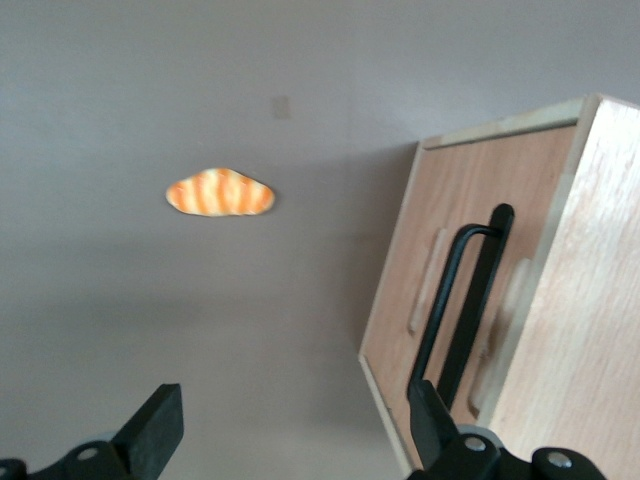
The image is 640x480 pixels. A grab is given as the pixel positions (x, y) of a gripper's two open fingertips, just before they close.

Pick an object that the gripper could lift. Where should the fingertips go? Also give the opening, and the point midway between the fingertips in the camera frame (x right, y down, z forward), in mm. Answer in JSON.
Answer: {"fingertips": [[222, 161], [223, 221]], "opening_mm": 82, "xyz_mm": [-136, -74, 526]}

